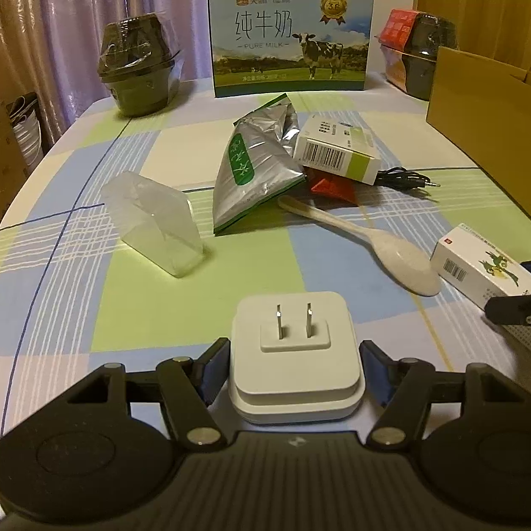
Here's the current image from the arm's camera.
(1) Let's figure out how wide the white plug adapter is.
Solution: Maybe 2.2 inches.
